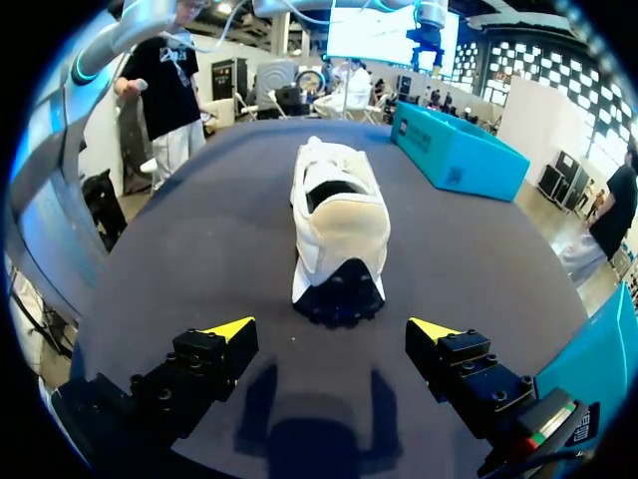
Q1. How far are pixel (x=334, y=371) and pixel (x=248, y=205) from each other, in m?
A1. 0.273

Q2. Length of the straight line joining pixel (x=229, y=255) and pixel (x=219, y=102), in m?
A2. 4.666

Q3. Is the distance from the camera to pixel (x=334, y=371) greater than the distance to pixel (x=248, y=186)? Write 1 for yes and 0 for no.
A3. 0

